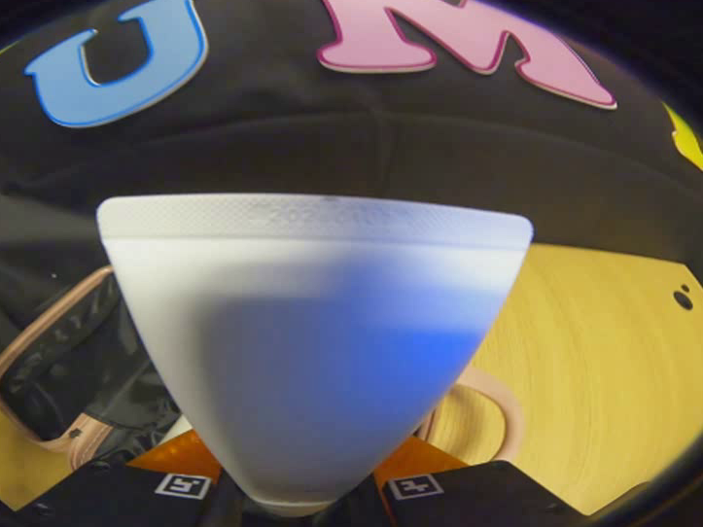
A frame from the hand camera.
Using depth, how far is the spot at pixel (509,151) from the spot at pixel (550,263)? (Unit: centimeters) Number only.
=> 19.1
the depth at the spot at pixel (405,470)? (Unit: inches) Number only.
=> 3.0
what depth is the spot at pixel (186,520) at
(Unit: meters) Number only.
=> 0.035
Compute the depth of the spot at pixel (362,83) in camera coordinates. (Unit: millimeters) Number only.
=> 275
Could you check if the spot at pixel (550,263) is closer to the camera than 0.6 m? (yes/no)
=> yes
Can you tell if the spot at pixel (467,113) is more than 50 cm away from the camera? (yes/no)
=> no
